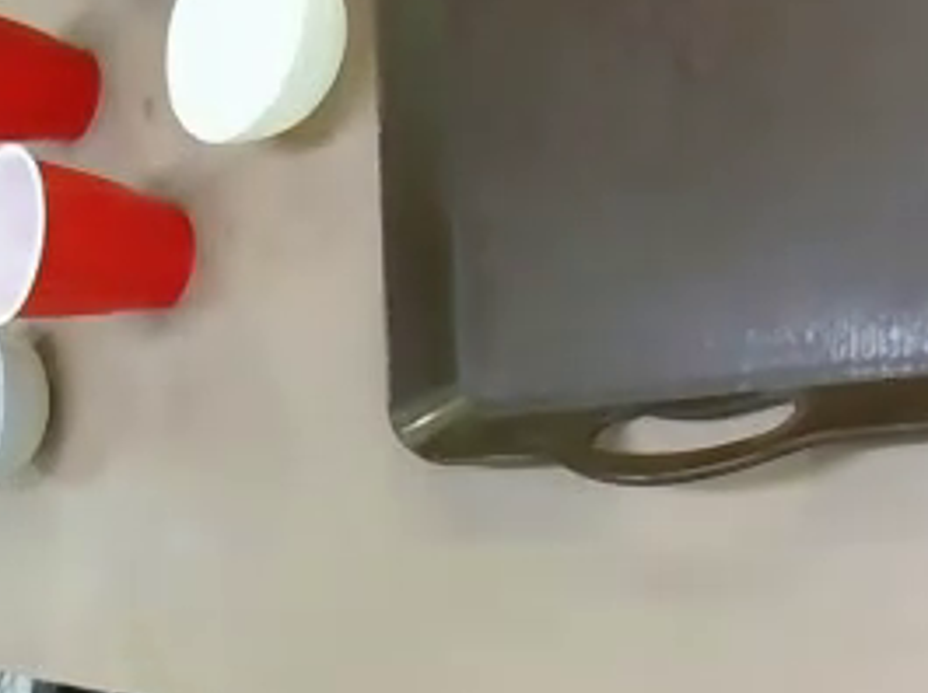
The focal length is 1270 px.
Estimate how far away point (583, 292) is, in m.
0.49
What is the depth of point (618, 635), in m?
0.48
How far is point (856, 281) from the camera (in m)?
0.40
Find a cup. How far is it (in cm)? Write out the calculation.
Pixel: (57, 239)
Edges: (77, 173), (77, 313)
Size in pixels = 313 − 173 = 140 px
Actual size ≈ 7.5 cm
Distance from the camera = focal length × actual size / size in pixels = 1270 × 7.5 / 140 = 68.0 cm
